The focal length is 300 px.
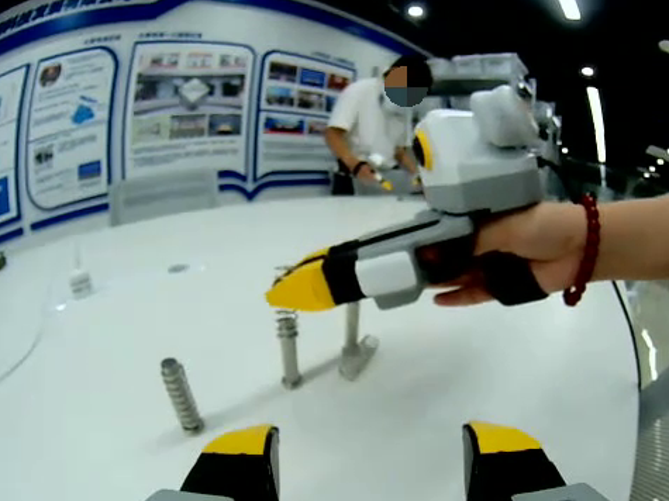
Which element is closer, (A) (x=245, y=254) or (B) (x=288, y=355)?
(B) (x=288, y=355)

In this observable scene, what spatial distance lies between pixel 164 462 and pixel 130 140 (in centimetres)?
213.3

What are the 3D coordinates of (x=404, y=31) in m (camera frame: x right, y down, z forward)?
(0.722, -2.605, 2.743)

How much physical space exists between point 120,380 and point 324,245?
45.0cm

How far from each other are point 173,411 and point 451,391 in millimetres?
219

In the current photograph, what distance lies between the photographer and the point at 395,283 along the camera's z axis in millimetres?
152

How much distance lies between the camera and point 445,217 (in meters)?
0.16

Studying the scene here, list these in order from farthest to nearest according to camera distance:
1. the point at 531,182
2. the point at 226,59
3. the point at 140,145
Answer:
the point at 226,59 → the point at 140,145 → the point at 531,182

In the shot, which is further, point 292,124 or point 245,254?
point 292,124

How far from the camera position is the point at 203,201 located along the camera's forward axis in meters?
1.03

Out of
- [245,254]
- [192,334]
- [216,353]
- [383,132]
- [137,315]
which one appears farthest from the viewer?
[383,132]

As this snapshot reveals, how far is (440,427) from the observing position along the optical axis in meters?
0.17

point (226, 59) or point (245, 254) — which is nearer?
point (245, 254)

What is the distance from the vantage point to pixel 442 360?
248 millimetres

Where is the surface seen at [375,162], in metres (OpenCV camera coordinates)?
(0.189, -0.429, 1.396)

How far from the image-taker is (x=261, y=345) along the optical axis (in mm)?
267

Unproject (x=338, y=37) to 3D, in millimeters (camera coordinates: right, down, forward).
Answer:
(-21, -2032, 2306)

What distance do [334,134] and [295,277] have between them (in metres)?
1.34

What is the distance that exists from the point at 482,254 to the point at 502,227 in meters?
0.03

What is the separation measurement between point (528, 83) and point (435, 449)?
2.83 m

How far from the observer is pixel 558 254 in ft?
0.45

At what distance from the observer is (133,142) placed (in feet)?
5.25

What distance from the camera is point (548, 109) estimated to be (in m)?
2.52
